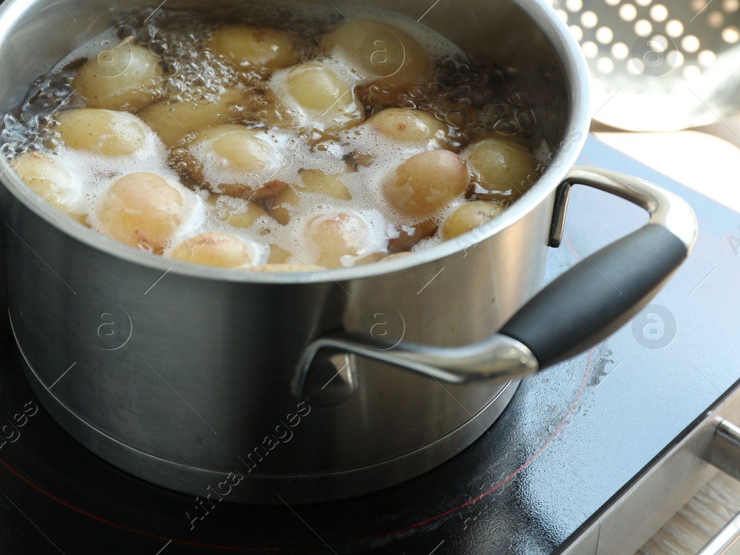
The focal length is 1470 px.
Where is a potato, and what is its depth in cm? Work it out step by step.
Location: (194, 114)
Endpoints: (147, 124), (251, 101)
Apparent size = √((251 − 147)² + (124 − 101)²) = 107 px
True size ≈ 4.0 cm
Depth = focal length × true size / apparent size = 1470 × 4.0 / 107 = 55.0 cm
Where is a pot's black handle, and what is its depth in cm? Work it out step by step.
Location: (560, 301)
Endpoints: (294, 393), (694, 222)
Apparent size = √((694 − 294)² + (393 − 222)²) = 435 px
True size ≈ 12.3 cm
Depth = focal length × true size / apparent size = 1470 × 12.3 / 435 = 41.6 cm
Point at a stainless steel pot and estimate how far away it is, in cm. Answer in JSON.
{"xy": [286, 331], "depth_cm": 42.2}
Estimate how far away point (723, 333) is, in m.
0.529
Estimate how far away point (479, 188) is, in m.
0.514
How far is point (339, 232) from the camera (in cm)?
47.8
